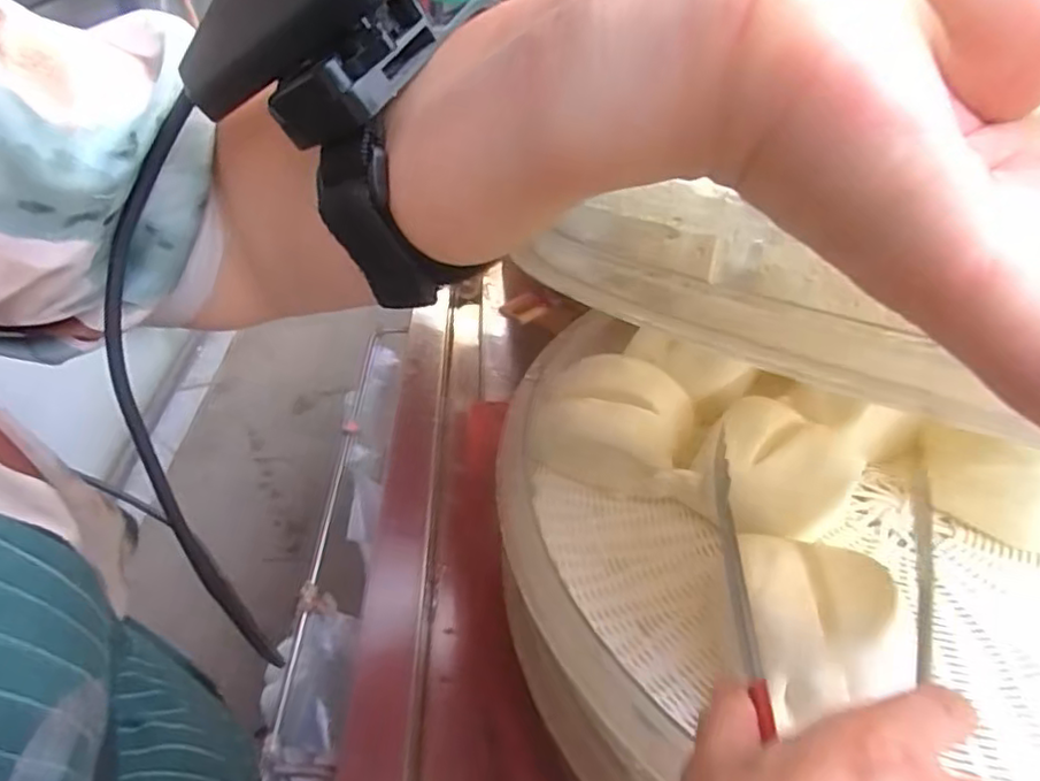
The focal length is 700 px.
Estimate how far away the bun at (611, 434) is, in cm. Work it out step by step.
Edge pixels: (530, 424), (695, 424)
True size ≈ 11.7 cm
Size in pixels = 695 − 530 = 165 px
Depth = focal length × true size ÷ size in pixels = 700 × 11.7 ÷ 165 = 49.6 cm
